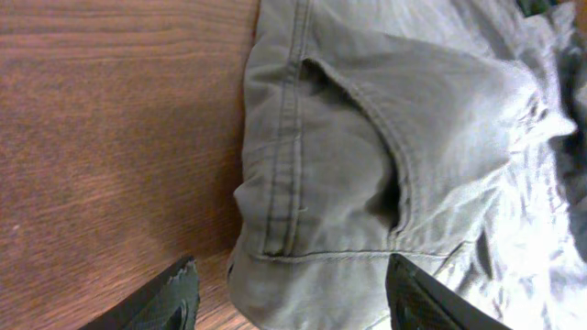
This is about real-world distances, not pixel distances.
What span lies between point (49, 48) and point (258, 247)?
0.127 m

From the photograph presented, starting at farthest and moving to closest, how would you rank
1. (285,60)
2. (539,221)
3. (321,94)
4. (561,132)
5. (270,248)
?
(561,132) → (539,221) → (285,60) → (321,94) → (270,248)

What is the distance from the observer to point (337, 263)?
0.363 ft

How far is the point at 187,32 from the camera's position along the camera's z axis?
0.548ft

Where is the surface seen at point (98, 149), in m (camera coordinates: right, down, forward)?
(-0.085, -0.007, 0.129)

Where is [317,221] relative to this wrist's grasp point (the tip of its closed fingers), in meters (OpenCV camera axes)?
(0.009, -0.014, 0.013)

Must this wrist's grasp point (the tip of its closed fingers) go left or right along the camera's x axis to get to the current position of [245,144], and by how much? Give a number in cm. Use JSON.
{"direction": "left", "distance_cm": 2.2}

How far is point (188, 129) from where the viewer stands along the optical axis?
0.152m

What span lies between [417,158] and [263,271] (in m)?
0.077

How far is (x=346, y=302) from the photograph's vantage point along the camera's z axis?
0.115 m

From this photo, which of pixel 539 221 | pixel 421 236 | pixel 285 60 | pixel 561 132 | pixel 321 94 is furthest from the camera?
pixel 561 132

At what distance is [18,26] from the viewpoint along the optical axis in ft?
0.413

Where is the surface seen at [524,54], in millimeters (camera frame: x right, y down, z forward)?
(239, -116, 306)

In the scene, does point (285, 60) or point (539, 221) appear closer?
point (285, 60)

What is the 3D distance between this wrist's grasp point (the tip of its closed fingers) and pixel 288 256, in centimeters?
1.0

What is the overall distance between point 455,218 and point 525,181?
0.871 feet

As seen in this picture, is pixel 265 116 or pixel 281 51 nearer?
pixel 265 116

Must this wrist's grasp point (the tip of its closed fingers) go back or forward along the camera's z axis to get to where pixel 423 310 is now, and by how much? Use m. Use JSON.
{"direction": "back", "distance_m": 0.025}

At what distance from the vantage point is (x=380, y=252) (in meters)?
0.118

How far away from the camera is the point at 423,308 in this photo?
0.070 metres

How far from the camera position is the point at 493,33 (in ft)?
1.046

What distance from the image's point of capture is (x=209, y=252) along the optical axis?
14.1 centimetres

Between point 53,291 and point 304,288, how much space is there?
0.303ft

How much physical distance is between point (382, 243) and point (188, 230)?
8.7 centimetres

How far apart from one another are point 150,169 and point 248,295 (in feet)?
0.242

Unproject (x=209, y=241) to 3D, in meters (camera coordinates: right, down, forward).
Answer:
(-0.040, 0.036, 0.142)
